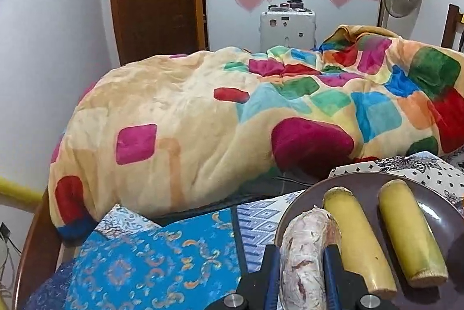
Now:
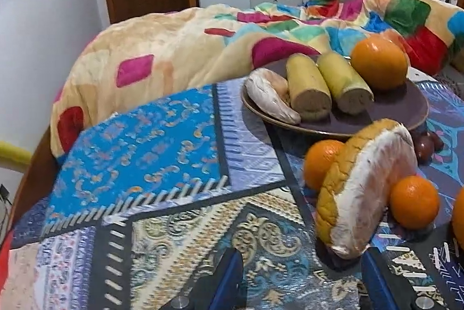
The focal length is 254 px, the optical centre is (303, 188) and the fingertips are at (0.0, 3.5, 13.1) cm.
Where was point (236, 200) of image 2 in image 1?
out of view
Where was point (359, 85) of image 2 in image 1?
[437, 270]
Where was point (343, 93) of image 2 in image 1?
[418, 277]
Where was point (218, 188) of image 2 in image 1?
out of view
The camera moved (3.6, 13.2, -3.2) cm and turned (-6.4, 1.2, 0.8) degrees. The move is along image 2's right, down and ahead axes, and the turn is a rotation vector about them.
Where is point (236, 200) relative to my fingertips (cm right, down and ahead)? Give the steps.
Match in image 1: out of view, so can't triangulate
Depth by eye ≈ 17.0 cm
Right of the camera = (x - centre x) · depth / focal length = (236 - 303) · 17.0 / 254 = -4.5 cm
Down from the camera = (y - centre y) · depth / focal length = (200 - 188) · 17.0 / 254 = 0.8 cm
Offset = (right, down, depth) - fingertips = (-4.5, 0.8, 17.0) - (0.0, 3.5, 13.1) = (-4.5, -2.7, 3.9) cm
Is that point where the fingertips would close? no
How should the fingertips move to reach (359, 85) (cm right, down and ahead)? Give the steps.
Match in image 1: (437, 270)
Lens distortion: too large to triangulate
Depth by eye ≈ 20.6 cm
Right of the camera ≈ 4.9 cm
Down from the camera ≈ -9.0 cm
Offset = (right, down, depth) - fingertips = (4.9, -9.0, 20.6) - (0.0, 3.5, 13.1) = (4.9, -12.5, 7.5) cm
Is that point where the fingertips would close? no
